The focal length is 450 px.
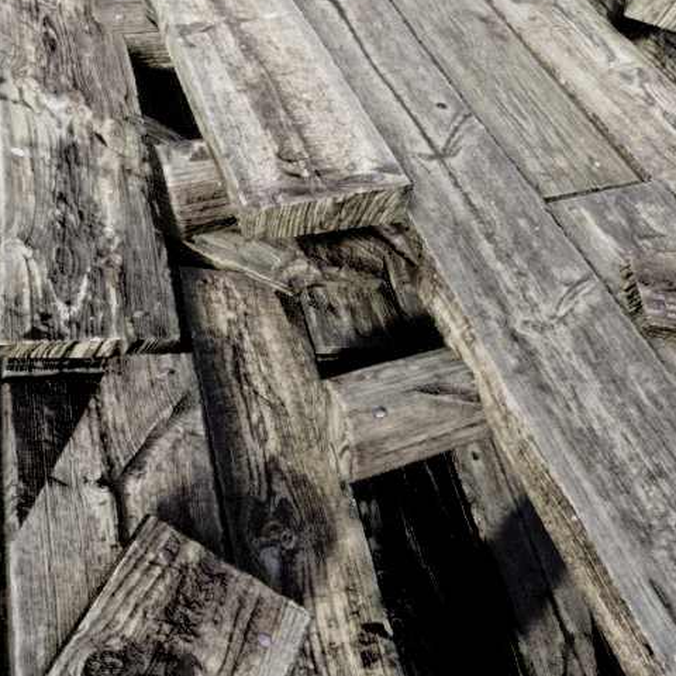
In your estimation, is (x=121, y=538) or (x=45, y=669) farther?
(x=121, y=538)

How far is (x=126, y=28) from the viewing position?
221 cm

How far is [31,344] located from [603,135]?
8.20ft

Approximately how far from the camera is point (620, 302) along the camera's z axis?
1628 millimetres

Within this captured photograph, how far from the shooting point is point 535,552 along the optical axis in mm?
2152

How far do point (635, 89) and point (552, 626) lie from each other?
2.56m

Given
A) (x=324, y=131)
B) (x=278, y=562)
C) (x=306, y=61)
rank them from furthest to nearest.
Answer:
(x=306, y=61)
(x=324, y=131)
(x=278, y=562)

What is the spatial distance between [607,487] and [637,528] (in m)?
0.12

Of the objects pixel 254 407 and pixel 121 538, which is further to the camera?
pixel 254 407

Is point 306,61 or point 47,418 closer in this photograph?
point 47,418

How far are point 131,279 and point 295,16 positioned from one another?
1348 millimetres

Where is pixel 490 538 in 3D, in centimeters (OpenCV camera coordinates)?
(69, 93, 204)

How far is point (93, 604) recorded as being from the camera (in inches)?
38.8

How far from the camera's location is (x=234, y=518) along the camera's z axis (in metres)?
1.48

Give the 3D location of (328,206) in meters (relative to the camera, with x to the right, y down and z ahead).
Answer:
(-0.04, -0.40, 1.47)

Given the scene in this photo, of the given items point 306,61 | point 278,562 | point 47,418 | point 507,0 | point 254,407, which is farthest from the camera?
point 507,0

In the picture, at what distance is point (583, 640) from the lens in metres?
2.06

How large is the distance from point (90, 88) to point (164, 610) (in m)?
2.01

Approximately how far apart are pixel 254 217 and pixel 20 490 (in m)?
1.08

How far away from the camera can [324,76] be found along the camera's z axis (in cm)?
181

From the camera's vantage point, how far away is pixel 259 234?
146 cm

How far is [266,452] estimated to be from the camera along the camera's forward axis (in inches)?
65.7

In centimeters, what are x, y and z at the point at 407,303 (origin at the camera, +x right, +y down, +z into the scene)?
(36, -17, 247)
